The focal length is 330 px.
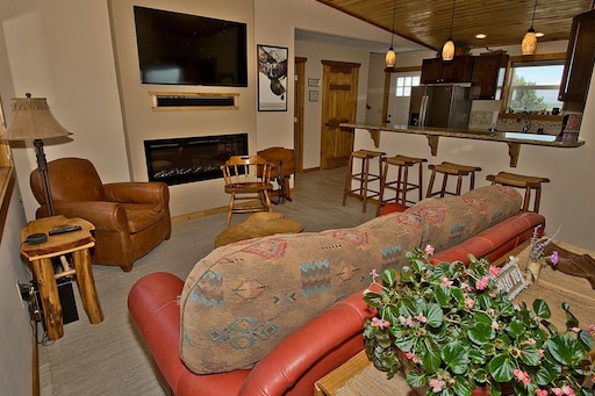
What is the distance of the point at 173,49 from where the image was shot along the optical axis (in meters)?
3.53

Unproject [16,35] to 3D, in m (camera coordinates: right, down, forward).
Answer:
(-2.48, -1.43, 2.77)

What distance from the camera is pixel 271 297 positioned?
2.97 feet

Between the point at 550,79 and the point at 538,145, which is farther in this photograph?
the point at 550,79

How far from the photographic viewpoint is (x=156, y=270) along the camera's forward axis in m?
2.85

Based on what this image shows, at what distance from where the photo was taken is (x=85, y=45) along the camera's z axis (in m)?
3.10

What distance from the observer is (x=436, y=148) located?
3931 millimetres

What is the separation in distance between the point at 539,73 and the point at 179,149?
6351 millimetres

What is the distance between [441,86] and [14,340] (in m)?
6.94

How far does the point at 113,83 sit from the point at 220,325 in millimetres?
3335

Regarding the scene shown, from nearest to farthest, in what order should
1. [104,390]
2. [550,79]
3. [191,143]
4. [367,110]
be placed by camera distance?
[104,390] → [191,143] → [550,79] → [367,110]

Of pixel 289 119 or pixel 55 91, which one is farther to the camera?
pixel 289 119

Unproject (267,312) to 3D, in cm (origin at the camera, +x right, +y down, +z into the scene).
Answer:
(-8, 31, 92)

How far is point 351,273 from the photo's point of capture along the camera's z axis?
104 cm

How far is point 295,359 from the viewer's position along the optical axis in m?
0.84

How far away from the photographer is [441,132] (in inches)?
145

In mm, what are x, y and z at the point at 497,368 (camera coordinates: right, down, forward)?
(364, 310, 628)

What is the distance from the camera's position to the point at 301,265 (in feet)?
3.09

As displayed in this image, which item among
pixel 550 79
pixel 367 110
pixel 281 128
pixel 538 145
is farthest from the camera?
pixel 367 110

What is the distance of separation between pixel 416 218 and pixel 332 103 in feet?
18.9

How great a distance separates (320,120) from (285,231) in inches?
175

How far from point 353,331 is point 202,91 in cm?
359

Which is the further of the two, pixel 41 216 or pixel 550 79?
pixel 550 79
